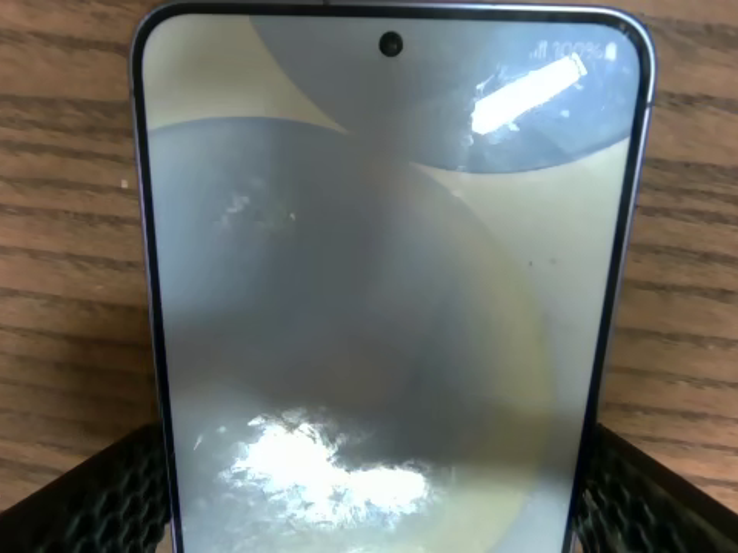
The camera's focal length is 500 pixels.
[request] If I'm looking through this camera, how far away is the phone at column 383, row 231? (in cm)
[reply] 8.0cm
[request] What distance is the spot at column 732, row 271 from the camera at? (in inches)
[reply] 3.5in
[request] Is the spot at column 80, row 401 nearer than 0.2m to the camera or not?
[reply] yes
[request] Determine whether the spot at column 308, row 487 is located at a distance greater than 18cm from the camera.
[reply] no
